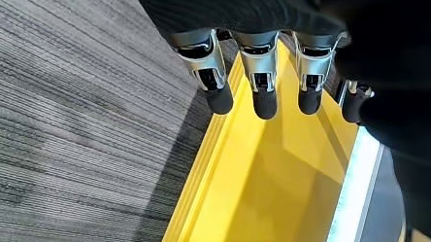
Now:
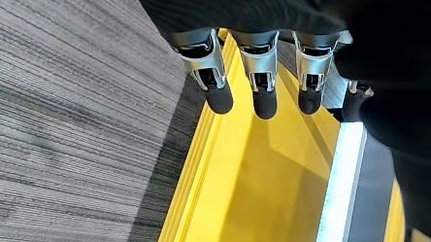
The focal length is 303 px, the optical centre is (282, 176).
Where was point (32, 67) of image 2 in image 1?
[51, 57]
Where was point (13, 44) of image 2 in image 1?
[32, 33]
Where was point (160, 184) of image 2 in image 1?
[171, 178]
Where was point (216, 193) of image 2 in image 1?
[225, 192]
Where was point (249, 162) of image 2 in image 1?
[260, 162]
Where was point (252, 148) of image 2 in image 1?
[264, 147]
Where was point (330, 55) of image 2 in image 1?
on the gripper
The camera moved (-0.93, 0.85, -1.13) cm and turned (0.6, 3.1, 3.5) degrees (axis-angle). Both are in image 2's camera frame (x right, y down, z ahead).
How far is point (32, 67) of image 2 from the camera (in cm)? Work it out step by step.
Same point in image 1: (51, 57)
Lens distortion: small
Corrected for the turn = (51, 57) rotated by (-0.6, -3.1, -3.5) degrees = (18, 71)
Disparity in x = 18 - 32 = -14 px
Pixels from centre = 18 - 282 = -264 px
Depth = (focal length * move right - pixels from centre * move ahead) / disparity = (303 * (-0.93) - (-264) * (-1.13)) / (-14) = (-281.79 - 298.32) / (-14) = -580.11 / (-14) = 41.4 cm
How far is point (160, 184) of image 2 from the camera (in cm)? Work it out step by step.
Same point in image 1: (171, 178)
Lens distortion: small
Corrected for the turn = (171, 178) rotated by (-0.6, -3.1, -3.5) degrees = (152, 189)
Disparity in x = 152 - 160 = -8 px, too small to triangulate
Depth ~ 56.5 cm
